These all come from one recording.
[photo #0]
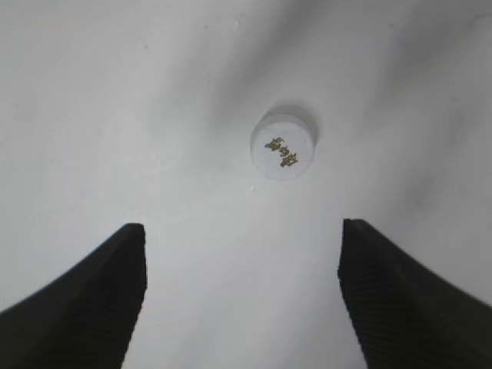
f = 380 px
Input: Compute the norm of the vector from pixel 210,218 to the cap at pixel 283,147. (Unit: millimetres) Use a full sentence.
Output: Pixel 210,218 and the cap at pixel 283,147 sit about 56 millimeters from each other.
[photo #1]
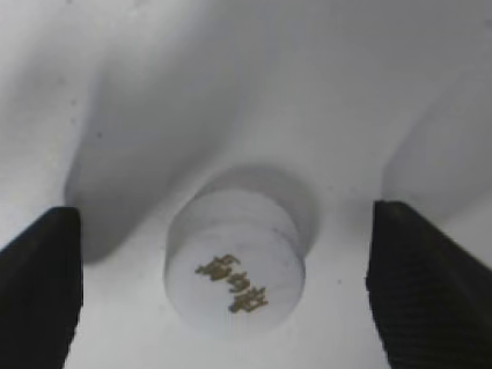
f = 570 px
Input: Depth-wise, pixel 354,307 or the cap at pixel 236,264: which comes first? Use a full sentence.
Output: For pixel 354,307 versus the cap at pixel 236,264, closer to the camera is the cap at pixel 236,264.
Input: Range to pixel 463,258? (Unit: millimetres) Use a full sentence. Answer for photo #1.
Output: The distance between the lens and pixel 463,258 is 96 millimeters.
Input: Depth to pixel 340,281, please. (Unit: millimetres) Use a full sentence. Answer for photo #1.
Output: The range from the camera to pixel 340,281 is 125 millimeters.
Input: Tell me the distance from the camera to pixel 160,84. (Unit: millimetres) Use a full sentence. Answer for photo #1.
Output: Along the camera's viewing axis, pixel 160,84 is 103 millimeters out.
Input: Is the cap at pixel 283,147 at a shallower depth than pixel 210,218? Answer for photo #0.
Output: Yes
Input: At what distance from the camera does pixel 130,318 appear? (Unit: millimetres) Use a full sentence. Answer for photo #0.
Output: The camera sees pixel 130,318 at a depth of 106 millimeters.
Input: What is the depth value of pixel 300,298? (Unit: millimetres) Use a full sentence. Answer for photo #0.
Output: The distance from the camera to pixel 300,298 is 204 millimeters.
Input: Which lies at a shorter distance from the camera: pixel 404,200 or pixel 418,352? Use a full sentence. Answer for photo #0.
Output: Of pixel 404,200 and pixel 418,352, the lower depth value goes to pixel 418,352.
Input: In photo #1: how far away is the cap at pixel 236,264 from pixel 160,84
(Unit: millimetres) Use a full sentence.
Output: Taking depth into account, pixel 160,84 and the cap at pixel 236,264 are 36 millimeters apart.
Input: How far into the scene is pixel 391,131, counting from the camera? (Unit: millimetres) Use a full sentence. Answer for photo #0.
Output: As far as I can tell, pixel 391,131 is 168 millimeters from the camera.
